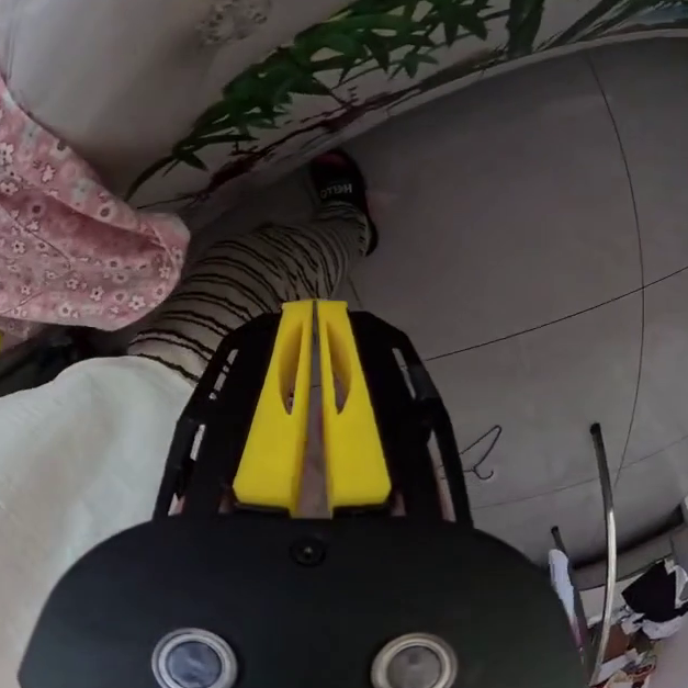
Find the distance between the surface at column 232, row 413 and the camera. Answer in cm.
7.4 cm
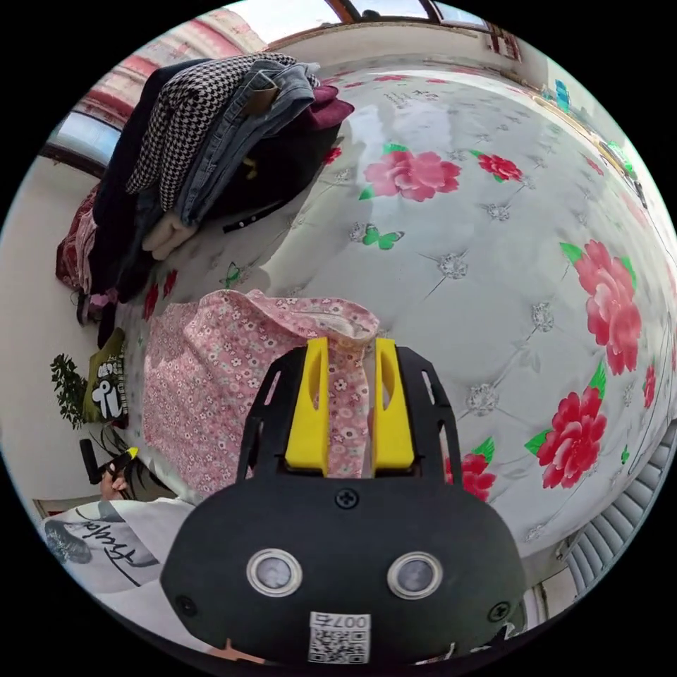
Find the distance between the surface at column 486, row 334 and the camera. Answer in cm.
16.2 cm
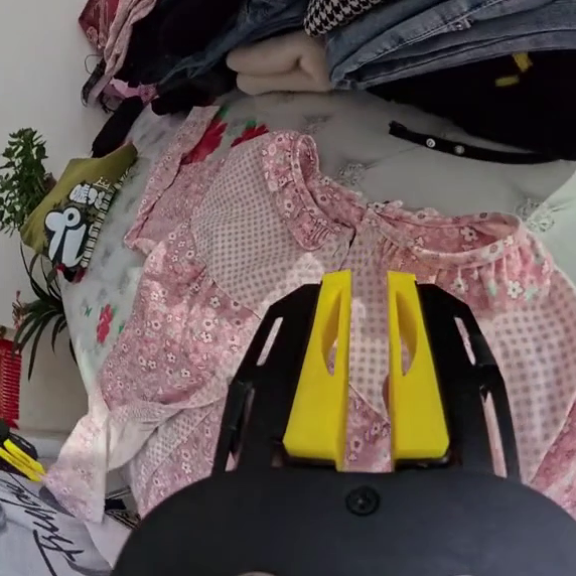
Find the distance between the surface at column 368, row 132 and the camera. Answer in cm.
28.3 cm
